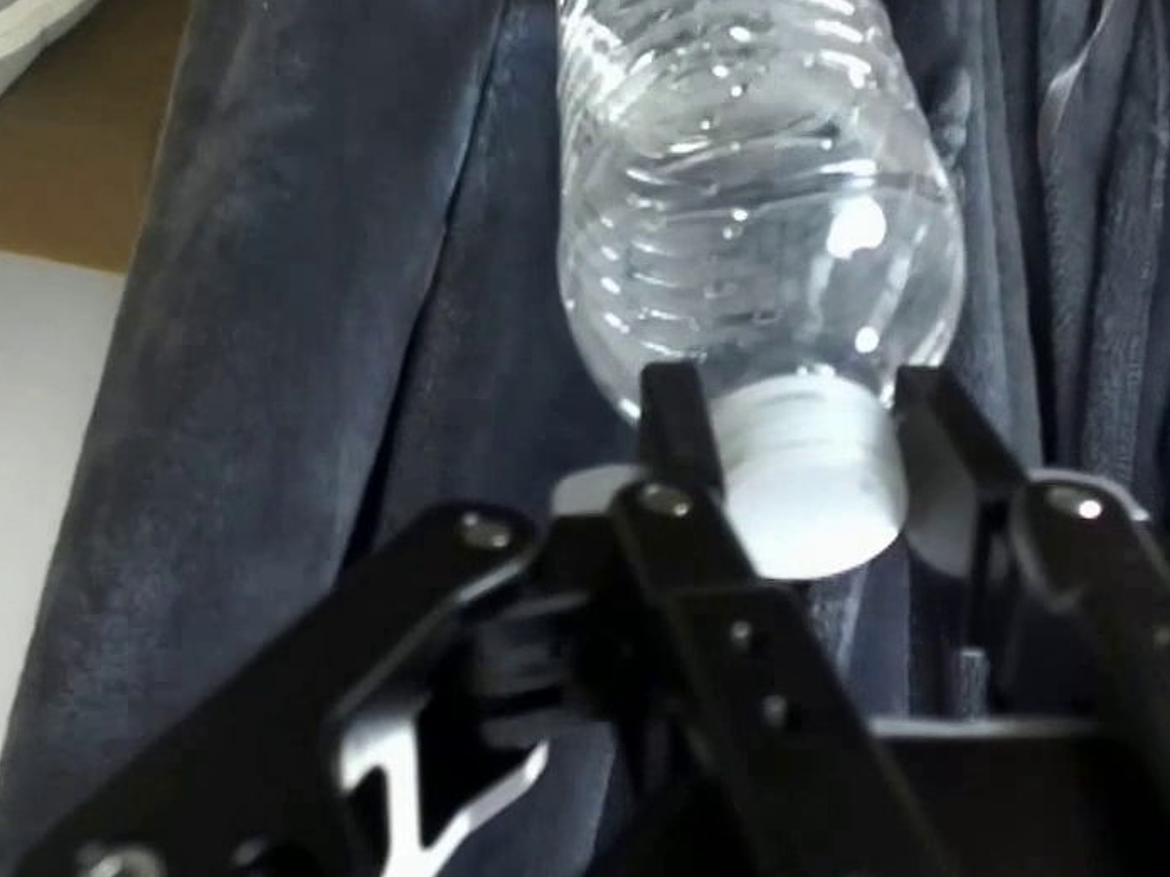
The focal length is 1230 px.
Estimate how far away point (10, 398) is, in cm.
158.4
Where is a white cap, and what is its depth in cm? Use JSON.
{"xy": [808, 453], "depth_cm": 15.5}
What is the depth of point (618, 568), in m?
0.12
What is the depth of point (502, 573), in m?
0.12
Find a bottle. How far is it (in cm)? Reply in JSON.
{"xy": [756, 201], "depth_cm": 17.5}
